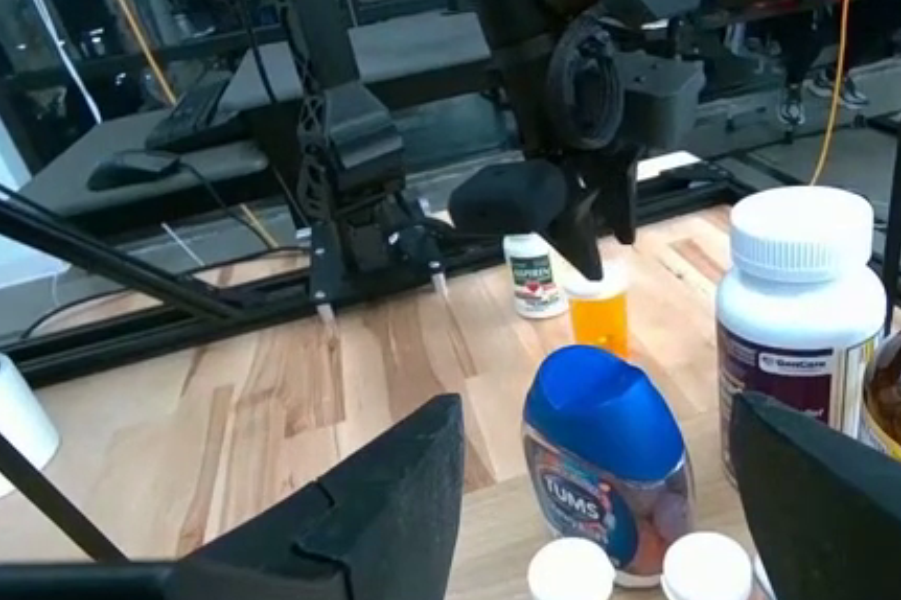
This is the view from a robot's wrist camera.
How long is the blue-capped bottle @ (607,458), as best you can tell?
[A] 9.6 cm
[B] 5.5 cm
[A]
